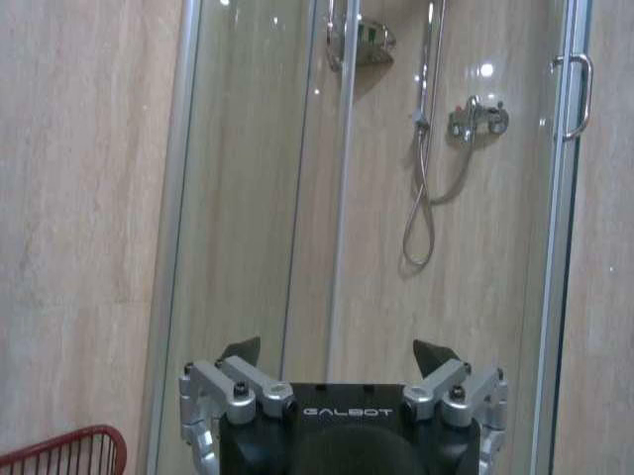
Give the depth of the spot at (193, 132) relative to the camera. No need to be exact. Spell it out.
Eighty-three centimetres.
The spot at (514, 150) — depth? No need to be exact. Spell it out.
One hundred twenty centimetres.
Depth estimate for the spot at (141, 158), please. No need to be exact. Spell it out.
Seventy-six centimetres.
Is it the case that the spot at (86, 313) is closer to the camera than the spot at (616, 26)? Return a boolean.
True
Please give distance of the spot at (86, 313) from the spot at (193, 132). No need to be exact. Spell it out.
Forty centimetres.
